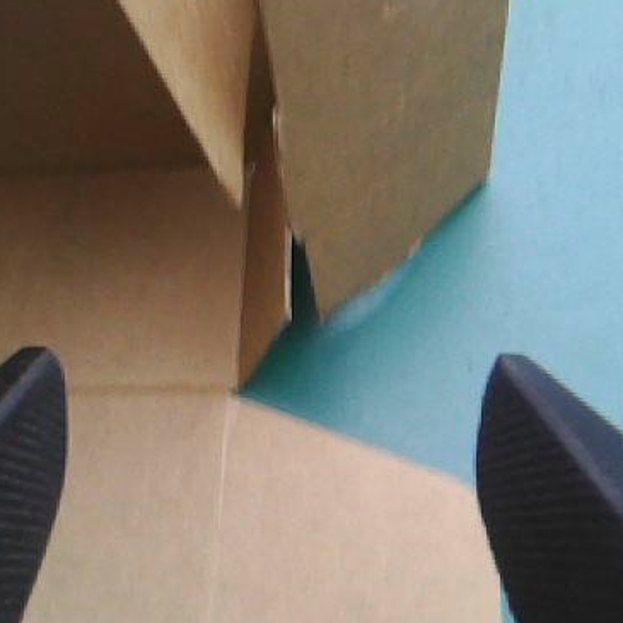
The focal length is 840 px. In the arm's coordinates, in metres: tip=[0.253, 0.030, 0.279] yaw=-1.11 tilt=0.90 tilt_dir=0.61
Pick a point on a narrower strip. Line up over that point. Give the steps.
Narrower strip: pixel (384, 58)
Spot straight below the gripper: (366, 570)
Offset right in the image ≈ 0.020 m
Offset up in the image ≈ 0.123 m
Image right, in the arm's axes = (cos(yaw), sin(yaw)) = (cos(-1.11), sin(-1.11)) = (0.445, -0.896)
Image up, in the arm's axes = (-sin(yaw), cos(yaw)) = (0.896, 0.445)
Move = offset right · image right + offset up · image up = 0.020 · (0.445, -0.896) + 0.123 · (0.896, 0.445) = (0.119, 0.037) m
Target = tip + move = (0.253, 0.030) + (0.119, 0.037) = (0.372, 0.067) m
Distance to move = √(0.119² + 0.037²) = 0.125 m
Lined up already (within 0.02 m)? 0.125 ≥ 0.02, so no
